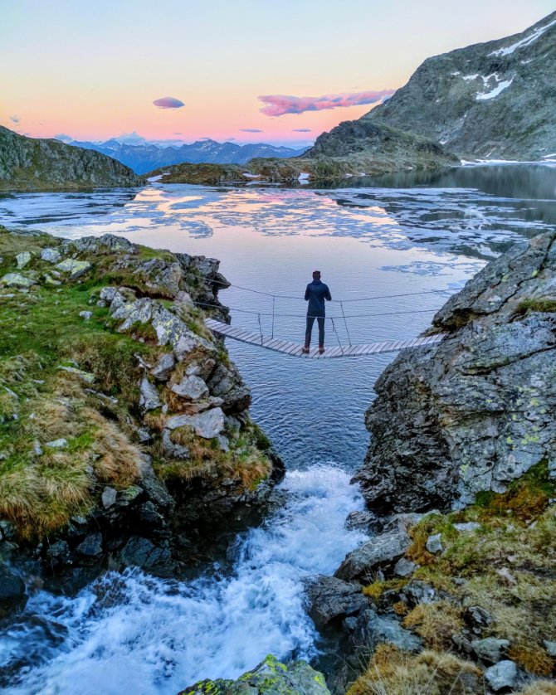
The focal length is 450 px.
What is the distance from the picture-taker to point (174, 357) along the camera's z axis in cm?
1642

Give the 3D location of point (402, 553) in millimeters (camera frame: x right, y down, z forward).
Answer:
(3022, 4990, 10898)

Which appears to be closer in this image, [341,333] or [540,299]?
[540,299]

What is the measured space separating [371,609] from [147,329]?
12.2 metres

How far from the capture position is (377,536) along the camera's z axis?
1297 centimetres

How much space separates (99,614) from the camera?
10.1m

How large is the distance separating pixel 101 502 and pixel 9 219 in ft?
208

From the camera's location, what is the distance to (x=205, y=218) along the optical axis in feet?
222

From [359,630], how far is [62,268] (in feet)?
70.8

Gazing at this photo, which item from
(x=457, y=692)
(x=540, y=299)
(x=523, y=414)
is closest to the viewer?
(x=457, y=692)

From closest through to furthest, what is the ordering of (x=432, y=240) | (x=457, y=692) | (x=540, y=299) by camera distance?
(x=457, y=692) < (x=540, y=299) < (x=432, y=240)

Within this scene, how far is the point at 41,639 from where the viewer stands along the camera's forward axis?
9.15m

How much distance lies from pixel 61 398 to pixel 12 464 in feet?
10.6

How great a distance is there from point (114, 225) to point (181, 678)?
188ft

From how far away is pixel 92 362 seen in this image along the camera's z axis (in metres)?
16.1

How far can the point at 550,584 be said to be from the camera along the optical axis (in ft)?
27.5

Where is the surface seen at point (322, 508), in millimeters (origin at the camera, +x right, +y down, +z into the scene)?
(1503, 5463, 15242)

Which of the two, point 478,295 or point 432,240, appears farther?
point 432,240

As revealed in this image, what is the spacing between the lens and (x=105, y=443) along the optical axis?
41.1ft

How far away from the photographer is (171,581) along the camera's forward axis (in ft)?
37.2

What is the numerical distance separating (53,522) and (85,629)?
7.83 feet

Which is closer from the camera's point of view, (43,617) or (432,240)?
(43,617)

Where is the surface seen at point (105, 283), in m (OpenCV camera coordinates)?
(-8.24, -3.08, 21.56)
